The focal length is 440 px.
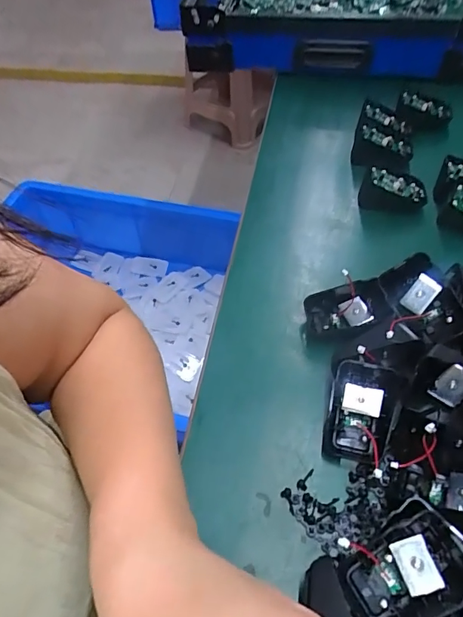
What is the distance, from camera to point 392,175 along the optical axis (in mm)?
484

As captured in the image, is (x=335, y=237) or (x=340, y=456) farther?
(x=335, y=237)

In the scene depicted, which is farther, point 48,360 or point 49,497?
point 48,360

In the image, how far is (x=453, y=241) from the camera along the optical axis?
475mm

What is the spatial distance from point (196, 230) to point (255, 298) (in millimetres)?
423

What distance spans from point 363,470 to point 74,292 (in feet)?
0.776

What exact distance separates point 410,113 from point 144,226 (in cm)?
49.3

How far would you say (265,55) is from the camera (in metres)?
0.655

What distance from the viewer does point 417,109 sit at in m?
0.582

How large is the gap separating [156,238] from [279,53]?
39.0 centimetres

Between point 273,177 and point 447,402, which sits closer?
point 447,402

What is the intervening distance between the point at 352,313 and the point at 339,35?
45.4 cm

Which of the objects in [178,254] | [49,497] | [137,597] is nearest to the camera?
[137,597]

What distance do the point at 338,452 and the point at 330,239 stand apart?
23.0 centimetres

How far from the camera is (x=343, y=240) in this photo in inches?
18.29

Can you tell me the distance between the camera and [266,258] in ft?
1.474

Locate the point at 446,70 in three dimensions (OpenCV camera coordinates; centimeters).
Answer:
(32.6, -36.1, 67.0)

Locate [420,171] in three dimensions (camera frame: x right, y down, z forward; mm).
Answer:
(222, -161, 520)

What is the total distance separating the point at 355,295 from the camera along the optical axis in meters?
0.393

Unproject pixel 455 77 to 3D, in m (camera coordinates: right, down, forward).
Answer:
(0.345, -0.356, 0.681)

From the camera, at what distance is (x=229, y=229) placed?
78.6 cm

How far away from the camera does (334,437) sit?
0.334m

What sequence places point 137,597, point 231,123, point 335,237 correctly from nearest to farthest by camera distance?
1. point 137,597
2. point 335,237
3. point 231,123
